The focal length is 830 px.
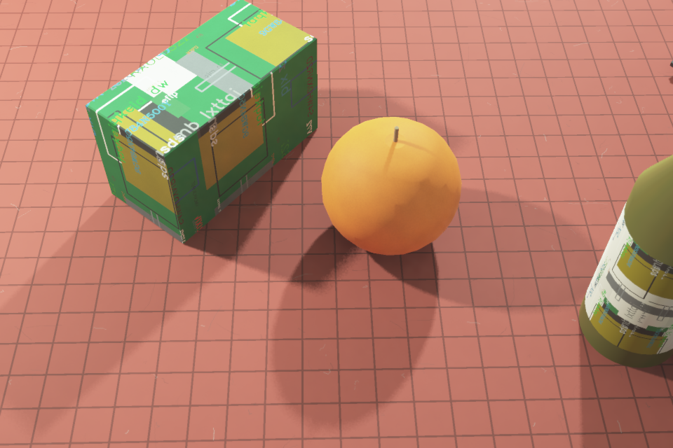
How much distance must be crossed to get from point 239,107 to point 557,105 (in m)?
0.243

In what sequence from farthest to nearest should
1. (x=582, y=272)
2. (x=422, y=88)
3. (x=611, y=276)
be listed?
(x=422, y=88) > (x=582, y=272) > (x=611, y=276)

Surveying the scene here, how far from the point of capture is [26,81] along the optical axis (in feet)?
1.977

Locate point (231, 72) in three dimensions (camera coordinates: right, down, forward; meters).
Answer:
(-0.062, -0.090, 0.493)

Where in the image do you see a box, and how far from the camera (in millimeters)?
(207, 117), 469 millimeters

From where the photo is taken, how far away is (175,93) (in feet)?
1.578

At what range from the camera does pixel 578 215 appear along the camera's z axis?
53.0 centimetres

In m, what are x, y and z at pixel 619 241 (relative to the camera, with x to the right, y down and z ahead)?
(0.142, 0.009, 0.415)

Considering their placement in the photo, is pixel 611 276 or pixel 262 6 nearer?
pixel 611 276

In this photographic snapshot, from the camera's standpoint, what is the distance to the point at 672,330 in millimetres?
432

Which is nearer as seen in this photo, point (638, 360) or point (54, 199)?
point (638, 360)

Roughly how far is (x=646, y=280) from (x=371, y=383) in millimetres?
153

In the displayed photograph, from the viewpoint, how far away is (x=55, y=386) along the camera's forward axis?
0.450 meters

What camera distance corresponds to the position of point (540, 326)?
1.567 feet

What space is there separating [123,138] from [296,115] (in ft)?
0.402

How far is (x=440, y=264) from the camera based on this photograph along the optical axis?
50.5 centimetres

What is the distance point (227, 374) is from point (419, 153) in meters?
0.162

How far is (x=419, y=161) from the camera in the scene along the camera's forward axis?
0.457 meters
